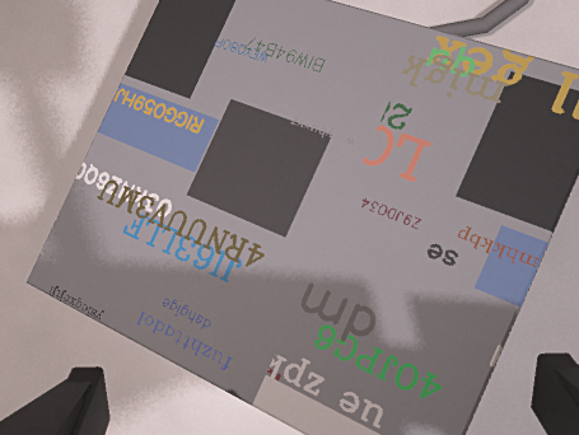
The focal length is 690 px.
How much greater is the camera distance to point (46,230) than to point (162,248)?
75mm.

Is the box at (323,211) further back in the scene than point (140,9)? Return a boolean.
False

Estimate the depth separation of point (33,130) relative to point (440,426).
121mm.

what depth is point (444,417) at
178mm.

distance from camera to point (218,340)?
200mm.

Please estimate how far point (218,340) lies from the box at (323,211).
49mm.

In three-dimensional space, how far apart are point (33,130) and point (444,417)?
215mm.

